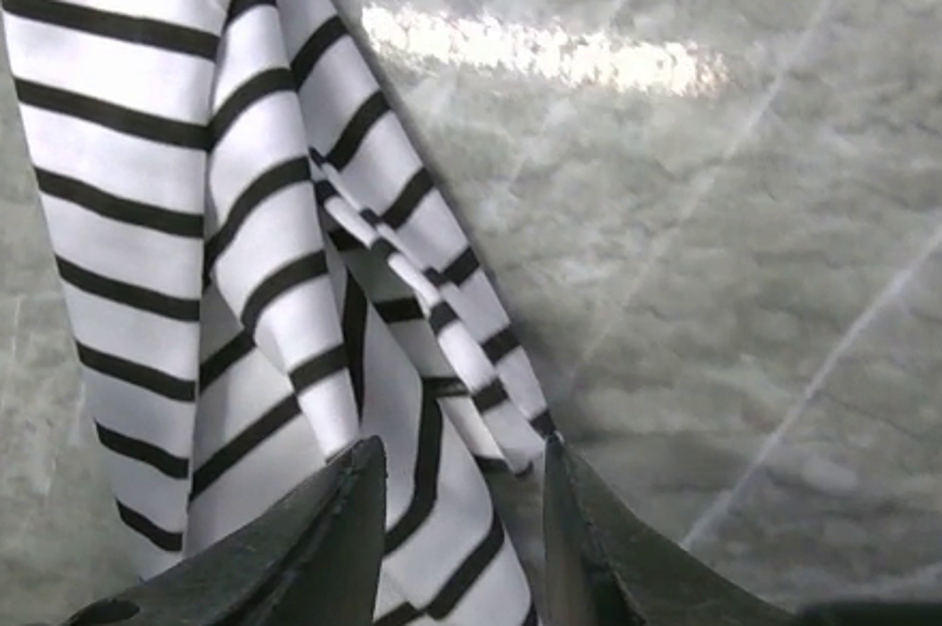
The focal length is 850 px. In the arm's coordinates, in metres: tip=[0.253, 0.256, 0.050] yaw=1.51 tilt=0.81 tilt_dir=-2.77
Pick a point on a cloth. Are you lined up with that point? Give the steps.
Cloth: pixel (282, 296)
Where the gripper would land if lowered vertically: (515, 431)
Error right in the image ≈ -0.043 m
Error up in the image ≈ 0.027 m
Image right, in the arm's axes = (cos(yaw), sin(yaw)) = (cos(1.51), sin(1.51)) = (0.061, 0.998)
Image up, in the arm's axes = (-sin(yaw), cos(yaw)) = (-0.998, 0.061)
Move = error right × image right + error up × image up = -0.043 × (0.061, 0.998) + 0.027 × (-0.998, 0.061) = (-0.030, -0.041) m
Goal = tip + move = (0.253, 0.256) + (-0.030, -0.041) = (0.223, 0.215) m
Length of the move = √((-0.030)² + (-0.041)²) = 0.051 m
Lined up (within 0.02 m)? 0.051 ≥ 0.02, so no
